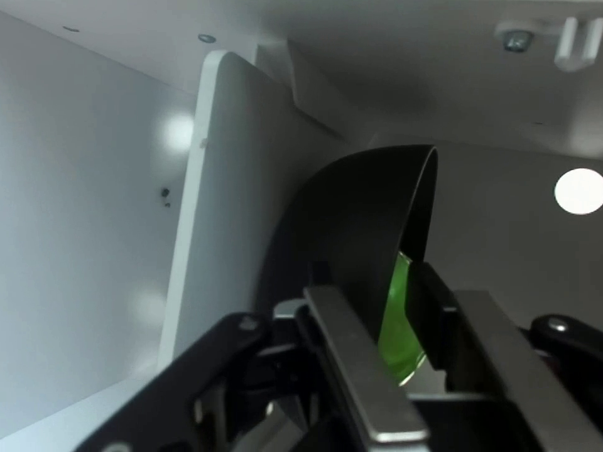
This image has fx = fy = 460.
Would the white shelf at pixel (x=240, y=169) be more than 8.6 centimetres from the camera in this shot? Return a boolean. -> True
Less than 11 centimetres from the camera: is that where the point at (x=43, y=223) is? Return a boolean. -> False
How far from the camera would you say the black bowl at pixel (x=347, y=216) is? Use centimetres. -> 20.2
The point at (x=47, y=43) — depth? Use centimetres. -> 24.7
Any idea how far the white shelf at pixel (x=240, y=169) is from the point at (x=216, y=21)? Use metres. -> 0.058
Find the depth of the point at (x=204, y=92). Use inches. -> 6.2
